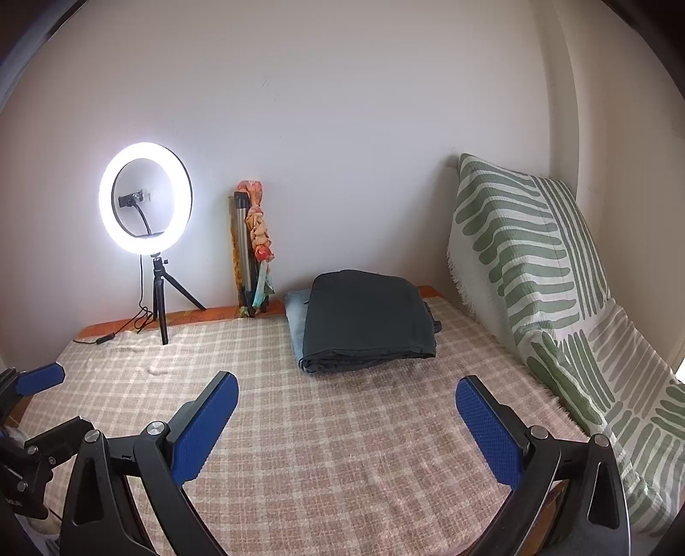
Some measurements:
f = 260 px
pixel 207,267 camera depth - 60.4 centimetres.
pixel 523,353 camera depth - 46.6 centimetres.
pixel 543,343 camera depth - 42.7 centimetres.
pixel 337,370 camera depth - 44.2 centimetres.
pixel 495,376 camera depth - 42.6 centimetres.
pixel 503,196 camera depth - 54.5 centimetres.
